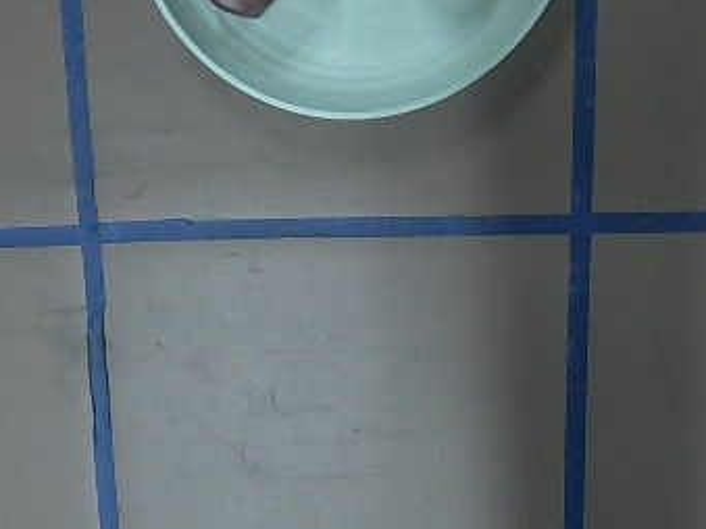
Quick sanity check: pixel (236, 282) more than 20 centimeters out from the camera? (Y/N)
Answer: Y
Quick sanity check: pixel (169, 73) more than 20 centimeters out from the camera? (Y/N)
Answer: Y
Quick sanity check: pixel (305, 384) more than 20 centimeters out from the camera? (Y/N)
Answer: Y
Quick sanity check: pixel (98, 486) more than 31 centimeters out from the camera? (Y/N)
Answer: Y
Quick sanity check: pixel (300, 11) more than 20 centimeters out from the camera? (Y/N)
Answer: Y
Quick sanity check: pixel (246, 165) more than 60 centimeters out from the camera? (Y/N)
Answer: N
